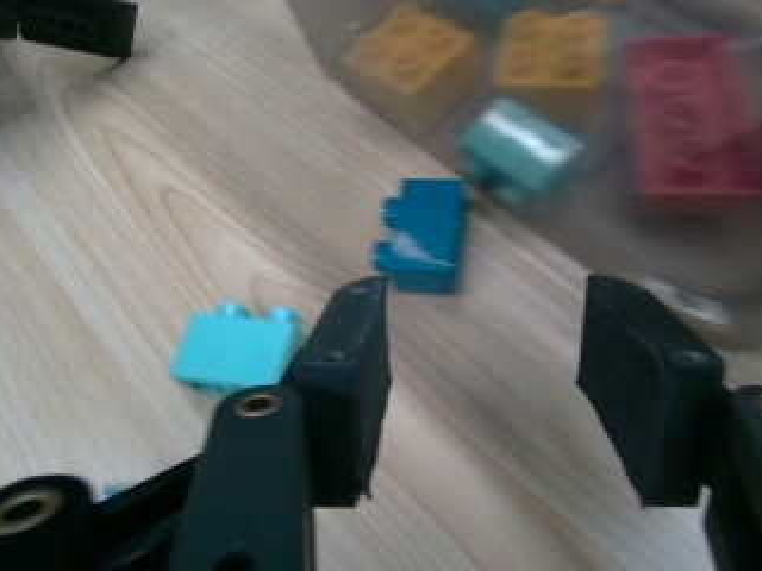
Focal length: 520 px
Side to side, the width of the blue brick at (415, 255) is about 0.020 m.
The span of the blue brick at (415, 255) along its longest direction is 0.034 m.
